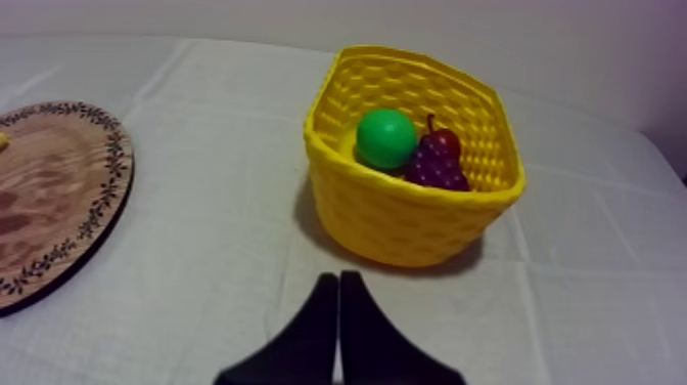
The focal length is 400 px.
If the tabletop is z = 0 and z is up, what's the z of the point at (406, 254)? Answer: 2.6cm
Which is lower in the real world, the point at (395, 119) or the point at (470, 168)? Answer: the point at (470, 168)
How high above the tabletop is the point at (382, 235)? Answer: 4.4cm
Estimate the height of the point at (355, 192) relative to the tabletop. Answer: 8.3cm
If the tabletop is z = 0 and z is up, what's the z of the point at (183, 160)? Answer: 0.0cm
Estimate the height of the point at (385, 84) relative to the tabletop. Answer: 6.5cm
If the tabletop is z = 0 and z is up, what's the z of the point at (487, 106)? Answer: 8.5cm
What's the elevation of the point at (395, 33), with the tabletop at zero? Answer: 5.0cm
